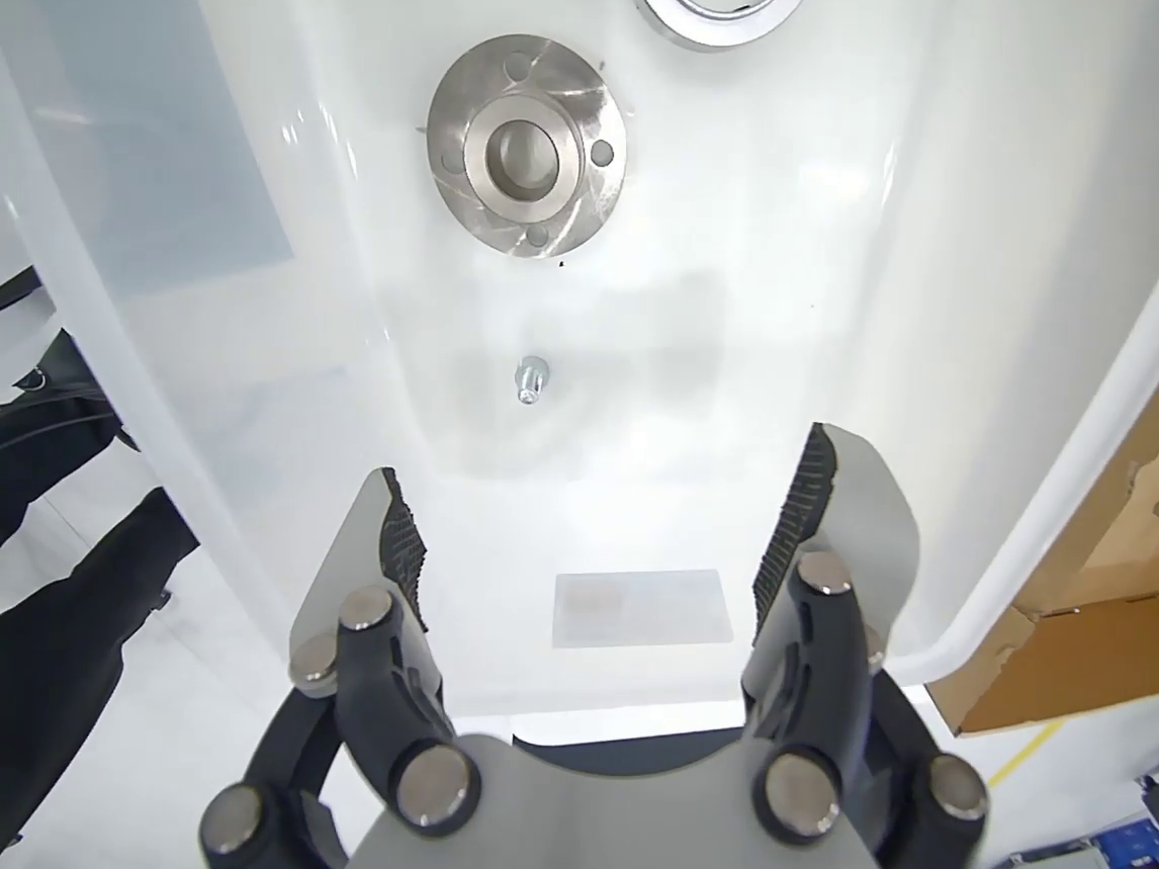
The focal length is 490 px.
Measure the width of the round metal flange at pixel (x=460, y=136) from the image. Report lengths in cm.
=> around 5.5 centimetres
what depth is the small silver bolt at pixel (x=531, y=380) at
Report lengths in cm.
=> around 17.4 centimetres
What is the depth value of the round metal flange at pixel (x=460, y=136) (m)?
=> around 0.129 metres
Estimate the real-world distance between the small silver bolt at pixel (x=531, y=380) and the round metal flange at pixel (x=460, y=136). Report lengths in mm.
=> around 76 millimetres
